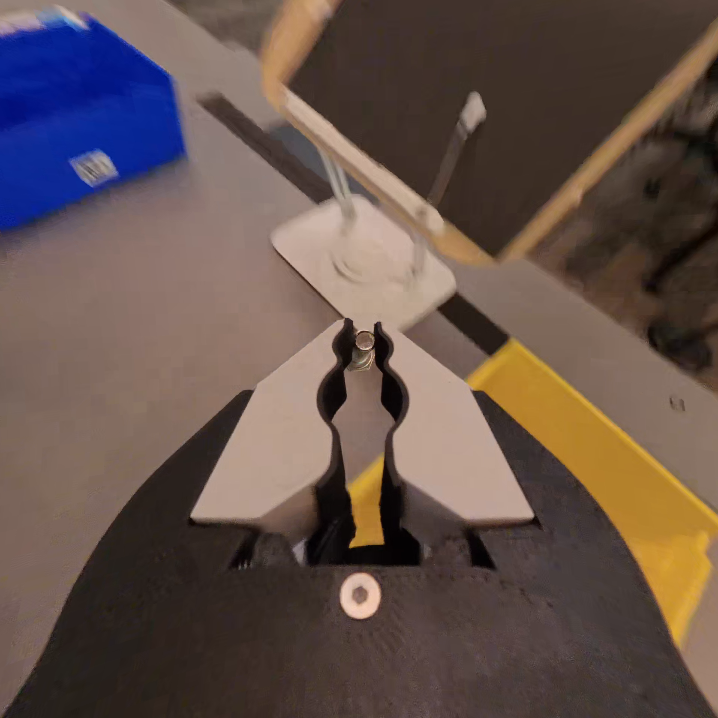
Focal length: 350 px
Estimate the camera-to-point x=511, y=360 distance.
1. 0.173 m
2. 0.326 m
2
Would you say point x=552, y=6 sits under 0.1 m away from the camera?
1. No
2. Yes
1
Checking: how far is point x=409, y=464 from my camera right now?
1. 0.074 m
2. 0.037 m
1
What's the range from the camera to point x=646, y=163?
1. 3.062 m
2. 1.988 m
2
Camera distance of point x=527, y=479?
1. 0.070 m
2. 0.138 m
1
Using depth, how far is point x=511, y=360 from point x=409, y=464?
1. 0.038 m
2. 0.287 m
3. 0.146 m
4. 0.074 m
2
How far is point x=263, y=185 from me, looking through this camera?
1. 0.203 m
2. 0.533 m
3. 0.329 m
2
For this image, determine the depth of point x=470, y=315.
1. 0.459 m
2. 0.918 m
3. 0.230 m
1
